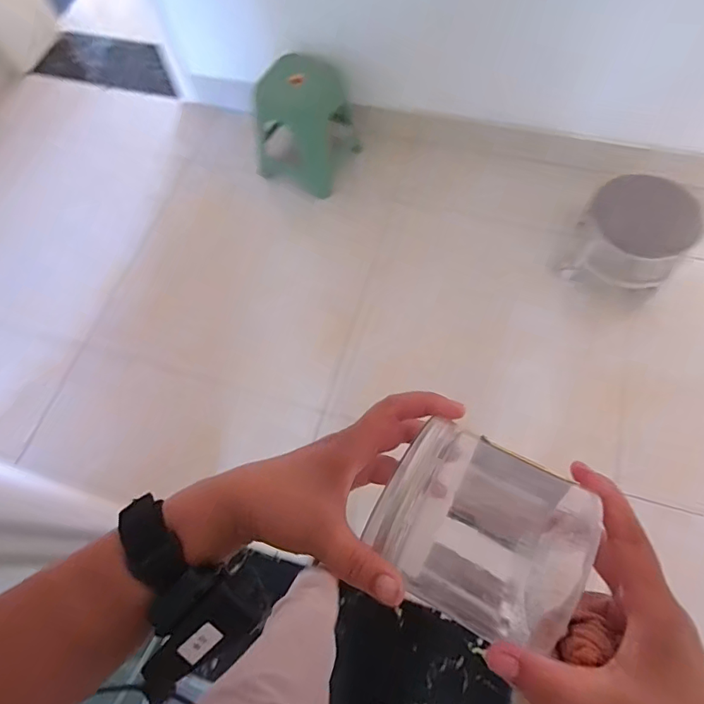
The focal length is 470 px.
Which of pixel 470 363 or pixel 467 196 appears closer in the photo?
pixel 470 363

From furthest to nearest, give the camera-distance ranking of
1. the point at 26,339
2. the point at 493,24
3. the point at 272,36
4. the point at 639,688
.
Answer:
the point at 493,24, the point at 272,36, the point at 26,339, the point at 639,688

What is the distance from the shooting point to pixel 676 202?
1.318 metres

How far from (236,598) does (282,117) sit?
5.115 feet

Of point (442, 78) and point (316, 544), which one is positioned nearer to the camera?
point (316, 544)

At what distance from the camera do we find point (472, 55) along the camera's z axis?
2.415 metres

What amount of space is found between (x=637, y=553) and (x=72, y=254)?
1905 mm

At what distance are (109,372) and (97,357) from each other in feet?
0.192

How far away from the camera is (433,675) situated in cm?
107.9

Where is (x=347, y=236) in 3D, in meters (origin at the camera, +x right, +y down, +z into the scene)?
(-0.014, -0.382, 1.552)

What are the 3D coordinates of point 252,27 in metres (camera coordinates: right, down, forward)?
(-0.425, -1.386, 2.010)

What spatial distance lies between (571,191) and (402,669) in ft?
6.819

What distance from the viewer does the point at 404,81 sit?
7.925ft

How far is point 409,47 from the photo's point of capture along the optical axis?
233.4 cm

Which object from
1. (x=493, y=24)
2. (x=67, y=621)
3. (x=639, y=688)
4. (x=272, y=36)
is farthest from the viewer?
(x=493, y=24)

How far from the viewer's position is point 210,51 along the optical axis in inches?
75.75

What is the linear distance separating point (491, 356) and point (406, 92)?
1704 millimetres

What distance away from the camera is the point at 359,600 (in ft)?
3.745

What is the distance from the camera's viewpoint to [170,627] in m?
0.254

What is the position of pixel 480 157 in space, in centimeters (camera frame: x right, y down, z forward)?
(62.8, -94.9, 229.9)

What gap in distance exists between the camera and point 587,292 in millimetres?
1524

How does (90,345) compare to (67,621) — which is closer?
(67,621)

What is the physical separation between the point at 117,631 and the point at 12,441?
4.538ft
